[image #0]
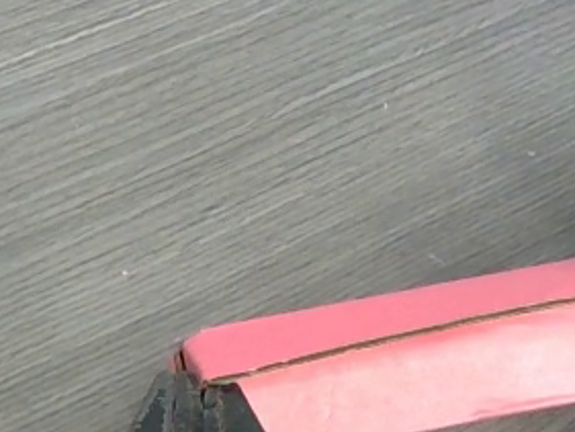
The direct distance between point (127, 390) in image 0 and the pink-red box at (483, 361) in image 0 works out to 4.3 inches.
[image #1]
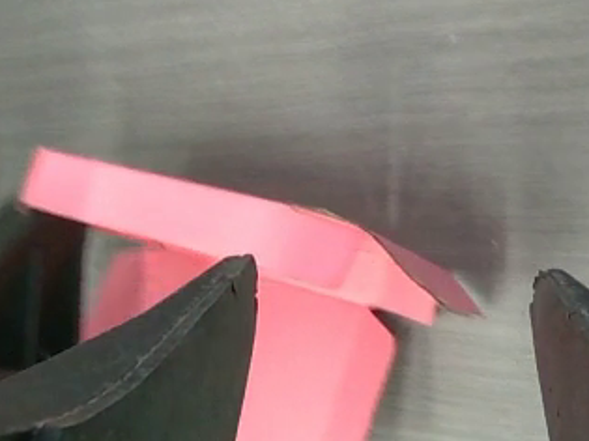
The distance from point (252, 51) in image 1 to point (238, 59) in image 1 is 0.4 inches.
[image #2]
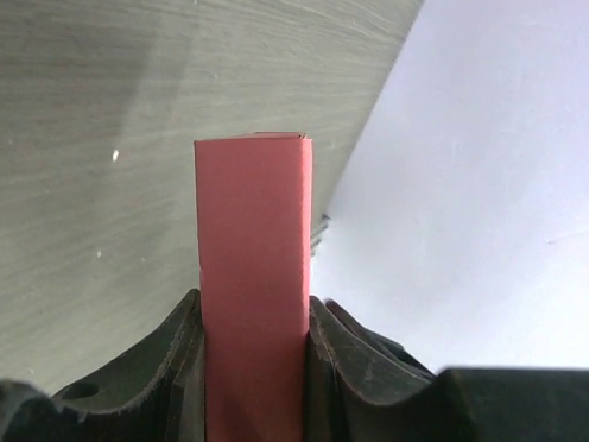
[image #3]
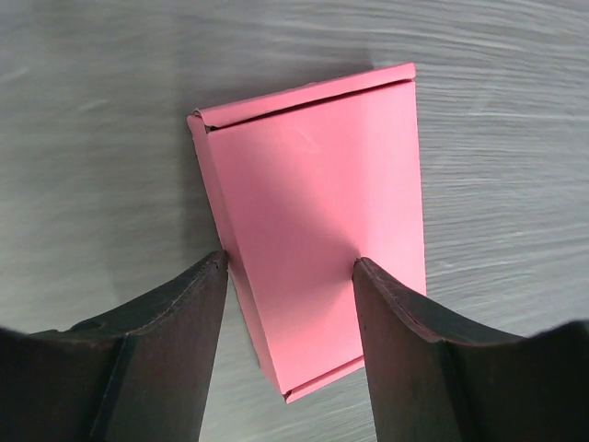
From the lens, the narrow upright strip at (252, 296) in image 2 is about 4.1 inches away.
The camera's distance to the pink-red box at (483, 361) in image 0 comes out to 6.2 inches.
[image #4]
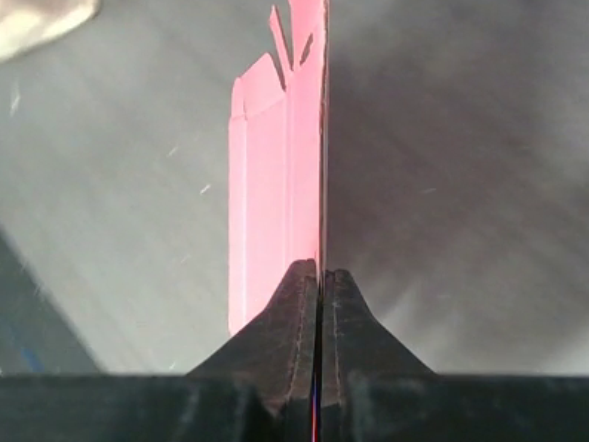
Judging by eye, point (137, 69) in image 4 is 15.0 inches from the camera.
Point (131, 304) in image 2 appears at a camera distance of 12.8 inches.
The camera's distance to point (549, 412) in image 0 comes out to 9.9 inches.
